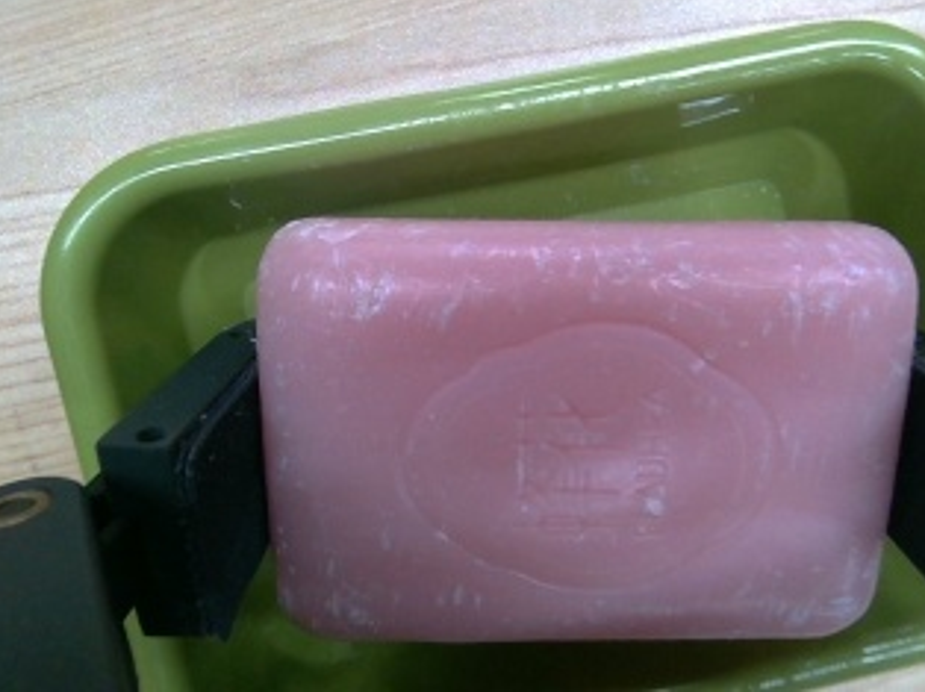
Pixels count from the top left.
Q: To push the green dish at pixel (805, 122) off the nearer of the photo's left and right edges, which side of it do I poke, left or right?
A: left
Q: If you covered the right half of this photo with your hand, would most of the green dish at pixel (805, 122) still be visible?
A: no
